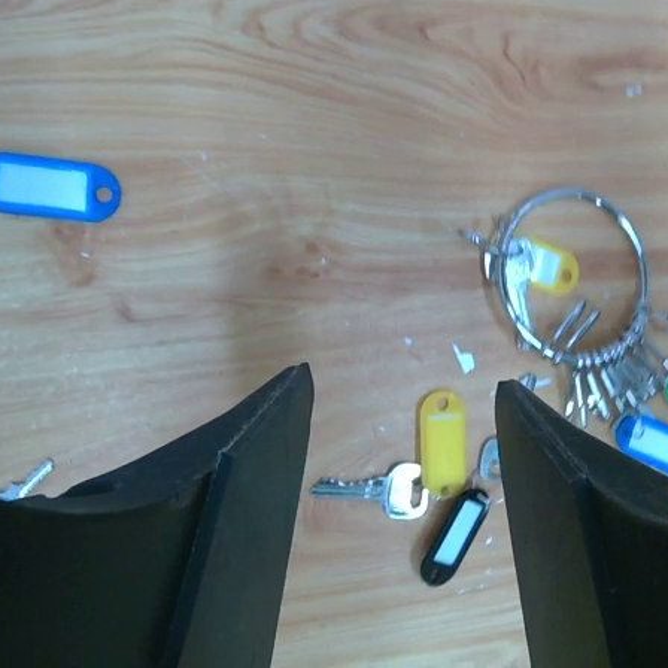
Is the yellow tag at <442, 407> located right or left of the gripper in the camera view?

right

Hey, if I nudge the gripper 2.5 centimetres forward, are the fingertips going to end up short of the yellow tag?

yep

Would moving the gripper ahead by 7.1 centimetres leave its fingertips short of the blue-tagged key at <21, 184>?

yep

For the gripper to distance itself from the blue-tagged key at <21, 184>, does it need to move left or right?

right

With respect to the blue-tagged key at <21, 184>, is the silver key at <391, 489> on the right or the left as seen in the photo?

right

With respect to the picture, does the blue-tagged key at <21, 184> head down or up to reach the silver key at <391, 489>?

down

Compared with the yellow tag, is the blue-tagged key at <21, 184> down or up in the picture?

up

